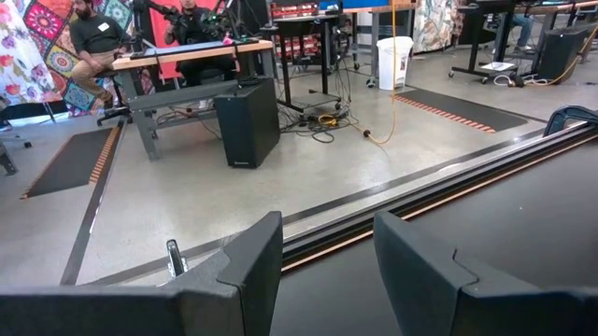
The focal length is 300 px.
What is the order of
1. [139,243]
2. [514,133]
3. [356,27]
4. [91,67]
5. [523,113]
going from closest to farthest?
[139,243] → [514,133] → [523,113] → [91,67] → [356,27]

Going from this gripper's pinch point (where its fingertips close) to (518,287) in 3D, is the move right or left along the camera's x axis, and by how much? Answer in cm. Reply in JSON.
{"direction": "right", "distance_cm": 3.1}

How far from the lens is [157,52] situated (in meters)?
2.29

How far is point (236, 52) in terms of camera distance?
2.33 metres

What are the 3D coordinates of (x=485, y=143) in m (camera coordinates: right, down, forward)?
(1.438, -0.219, 2.353)

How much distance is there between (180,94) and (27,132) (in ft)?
8.62

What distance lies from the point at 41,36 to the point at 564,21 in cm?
639.3

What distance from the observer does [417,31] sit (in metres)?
4.93

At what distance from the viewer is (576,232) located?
12.72 inches

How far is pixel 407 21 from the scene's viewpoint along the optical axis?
157.39 inches

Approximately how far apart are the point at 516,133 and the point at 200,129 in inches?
112.86

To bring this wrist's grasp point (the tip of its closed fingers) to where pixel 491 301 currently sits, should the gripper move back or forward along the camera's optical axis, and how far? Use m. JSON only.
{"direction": "back", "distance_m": 0.060}

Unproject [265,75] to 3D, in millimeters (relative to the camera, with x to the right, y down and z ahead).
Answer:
(-313, -839, 2637)

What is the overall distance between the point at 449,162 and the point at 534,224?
1970 millimetres

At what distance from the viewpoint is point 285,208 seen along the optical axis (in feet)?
5.96

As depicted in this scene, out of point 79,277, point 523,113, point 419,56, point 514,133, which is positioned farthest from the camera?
point 419,56

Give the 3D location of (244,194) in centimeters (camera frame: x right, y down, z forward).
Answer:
(-37.5, 15.3, 198.5)

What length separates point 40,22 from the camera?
338.4 centimetres

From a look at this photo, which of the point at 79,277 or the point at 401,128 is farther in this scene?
the point at 401,128

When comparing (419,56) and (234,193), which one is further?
(419,56)

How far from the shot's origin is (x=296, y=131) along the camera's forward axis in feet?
9.40

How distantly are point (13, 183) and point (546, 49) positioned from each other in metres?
5.41

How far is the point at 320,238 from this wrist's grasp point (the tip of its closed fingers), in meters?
0.23

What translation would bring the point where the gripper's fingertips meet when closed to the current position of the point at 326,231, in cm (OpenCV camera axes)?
(1.8, 4.8, 22.9)

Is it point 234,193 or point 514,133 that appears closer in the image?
point 234,193

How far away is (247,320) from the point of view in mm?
63

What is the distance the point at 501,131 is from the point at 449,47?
11.538 feet
